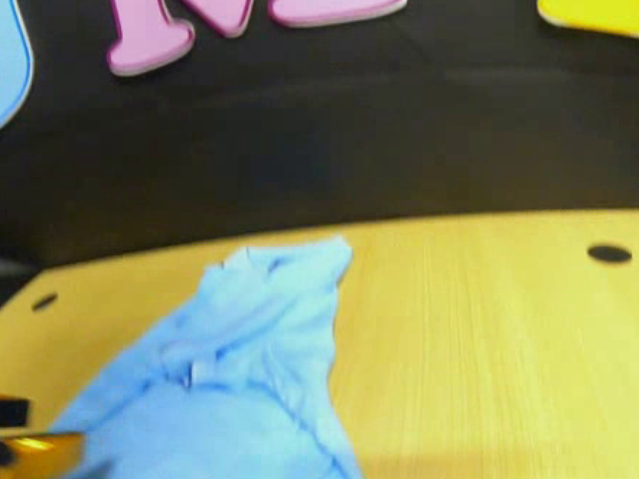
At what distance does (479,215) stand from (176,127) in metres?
0.419

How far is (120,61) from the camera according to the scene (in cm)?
50.8

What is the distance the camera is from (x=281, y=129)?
56.5 centimetres

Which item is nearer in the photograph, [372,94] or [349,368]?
[349,368]

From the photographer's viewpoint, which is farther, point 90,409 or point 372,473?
point 90,409

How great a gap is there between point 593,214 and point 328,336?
42.6 centimetres

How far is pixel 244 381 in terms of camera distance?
332mm

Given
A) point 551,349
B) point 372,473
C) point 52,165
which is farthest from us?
point 52,165

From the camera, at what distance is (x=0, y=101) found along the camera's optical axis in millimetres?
527

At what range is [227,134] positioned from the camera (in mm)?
575

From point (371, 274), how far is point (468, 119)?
25.0cm

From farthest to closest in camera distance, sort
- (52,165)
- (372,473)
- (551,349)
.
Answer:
(52,165) > (551,349) > (372,473)

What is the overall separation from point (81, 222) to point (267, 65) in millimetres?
412

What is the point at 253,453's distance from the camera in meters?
0.262

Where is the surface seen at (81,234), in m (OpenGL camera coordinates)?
(-0.395, 0.029, -0.705)

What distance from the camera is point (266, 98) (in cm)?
54.1

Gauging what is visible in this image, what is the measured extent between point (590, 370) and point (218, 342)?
11.59 inches

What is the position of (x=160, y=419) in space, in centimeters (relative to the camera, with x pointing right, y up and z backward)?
(-12.3, -14.7, -31.0)

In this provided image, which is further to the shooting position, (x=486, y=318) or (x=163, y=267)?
(x=163, y=267)

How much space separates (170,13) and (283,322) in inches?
16.94

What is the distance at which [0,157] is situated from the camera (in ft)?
1.941

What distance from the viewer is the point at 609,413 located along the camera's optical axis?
227mm

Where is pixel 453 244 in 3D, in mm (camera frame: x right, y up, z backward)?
(154, -3, -520)
